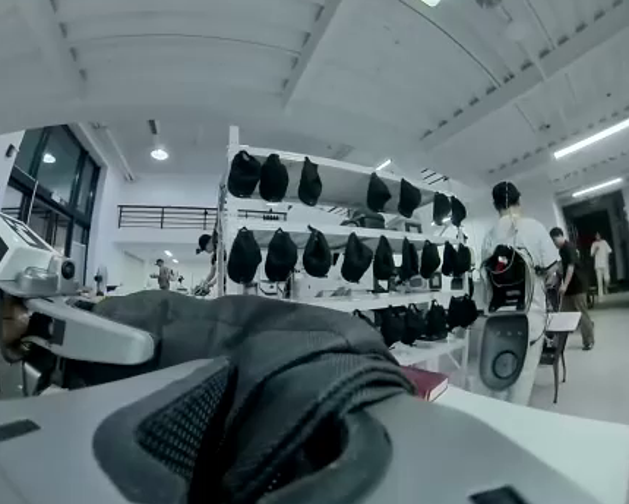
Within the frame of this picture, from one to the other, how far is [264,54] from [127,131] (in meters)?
4.551

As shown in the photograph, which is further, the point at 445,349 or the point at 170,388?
the point at 445,349

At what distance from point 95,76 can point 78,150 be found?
14.412ft

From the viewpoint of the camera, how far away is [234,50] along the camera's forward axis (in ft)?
4.259

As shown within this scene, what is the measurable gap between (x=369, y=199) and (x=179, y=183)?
644.1cm

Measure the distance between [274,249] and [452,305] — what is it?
4.869 ft

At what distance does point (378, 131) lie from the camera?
8.560ft

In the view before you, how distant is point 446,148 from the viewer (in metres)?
3.003

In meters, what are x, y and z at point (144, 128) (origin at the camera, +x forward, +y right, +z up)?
(3.603, -3.680, 2.909)

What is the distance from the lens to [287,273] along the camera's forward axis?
1.046 m

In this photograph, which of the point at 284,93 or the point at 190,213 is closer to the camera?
the point at 284,93

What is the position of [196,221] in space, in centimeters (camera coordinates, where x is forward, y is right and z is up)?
(585.3, -344.8, 91.5)

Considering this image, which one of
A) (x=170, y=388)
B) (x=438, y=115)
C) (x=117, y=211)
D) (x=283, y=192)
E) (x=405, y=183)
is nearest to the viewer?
(x=170, y=388)

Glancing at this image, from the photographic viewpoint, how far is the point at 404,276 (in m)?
1.468

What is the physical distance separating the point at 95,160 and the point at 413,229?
7.108 m

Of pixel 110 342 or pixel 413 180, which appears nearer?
pixel 110 342

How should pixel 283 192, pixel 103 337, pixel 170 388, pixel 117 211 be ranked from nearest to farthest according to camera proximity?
1. pixel 170 388
2. pixel 103 337
3. pixel 283 192
4. pixel 117 211

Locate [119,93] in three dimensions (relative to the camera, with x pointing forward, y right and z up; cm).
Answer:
(117.3, -159.7, 144.8)

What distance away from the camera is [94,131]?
302.1 centimetres

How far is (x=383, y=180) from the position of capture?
1.564 meters

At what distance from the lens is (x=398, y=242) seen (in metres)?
1.545

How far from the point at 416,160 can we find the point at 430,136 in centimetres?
37.1

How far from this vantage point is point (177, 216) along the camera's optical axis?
5643 millimetres
